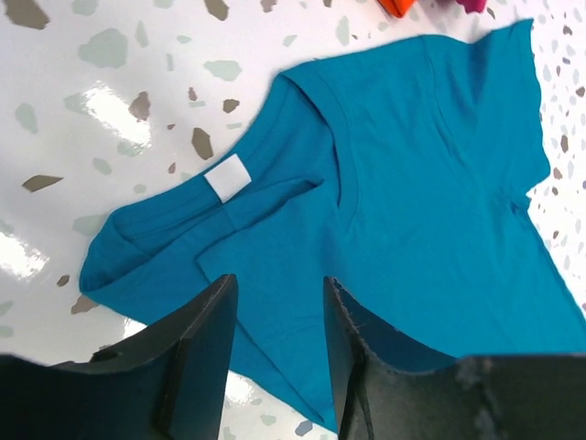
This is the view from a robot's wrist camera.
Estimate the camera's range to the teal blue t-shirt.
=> 30.5 cm.
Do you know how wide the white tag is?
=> 2.5 cm.
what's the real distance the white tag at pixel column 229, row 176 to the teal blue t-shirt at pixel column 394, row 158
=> 14.6 cm.
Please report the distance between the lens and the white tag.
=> 23.9 cm.
